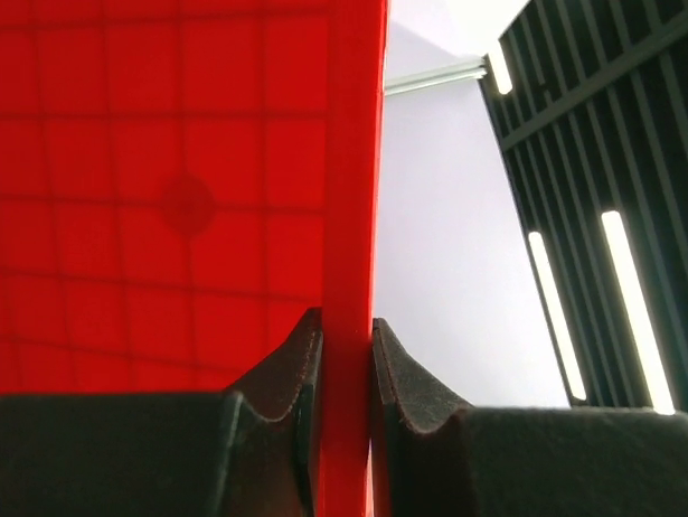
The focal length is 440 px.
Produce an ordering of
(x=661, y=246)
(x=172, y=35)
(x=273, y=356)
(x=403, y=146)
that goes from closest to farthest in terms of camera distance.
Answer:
(x=273, y=356) < (x=172, y=35) < (x=403, y=146) < (x=661, y=246)

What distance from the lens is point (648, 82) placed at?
5.195 ft

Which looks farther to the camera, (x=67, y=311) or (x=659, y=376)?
(x=659, y=376)

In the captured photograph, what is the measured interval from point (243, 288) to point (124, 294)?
55 mm

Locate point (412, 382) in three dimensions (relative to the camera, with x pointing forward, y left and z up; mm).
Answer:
(85, -13, -24)

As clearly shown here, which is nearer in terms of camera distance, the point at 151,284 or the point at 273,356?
the point at 273,356

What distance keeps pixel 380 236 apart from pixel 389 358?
0.862m

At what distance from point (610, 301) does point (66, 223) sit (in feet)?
7.363

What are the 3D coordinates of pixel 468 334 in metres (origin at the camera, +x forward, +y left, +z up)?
(0.973, -0.278, -0.170)

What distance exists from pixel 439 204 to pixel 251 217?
33.47 inches

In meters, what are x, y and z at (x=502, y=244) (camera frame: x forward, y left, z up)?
(0.994, -0.363, 0.032)

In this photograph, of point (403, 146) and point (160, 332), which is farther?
point (403, 146)

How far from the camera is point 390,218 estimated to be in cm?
96.1

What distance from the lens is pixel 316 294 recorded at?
0.173 m

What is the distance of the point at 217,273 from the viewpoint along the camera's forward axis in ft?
0.589

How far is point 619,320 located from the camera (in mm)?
1962

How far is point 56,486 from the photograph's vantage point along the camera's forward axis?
3.0 centimetres

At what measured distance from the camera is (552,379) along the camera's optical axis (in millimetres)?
990

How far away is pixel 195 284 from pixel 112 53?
96 mm

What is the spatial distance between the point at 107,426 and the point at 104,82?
181 millimetres

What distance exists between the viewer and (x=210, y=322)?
7.24 inches

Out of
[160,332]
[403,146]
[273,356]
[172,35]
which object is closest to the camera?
[273,356]

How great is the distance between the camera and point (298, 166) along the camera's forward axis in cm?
16.7
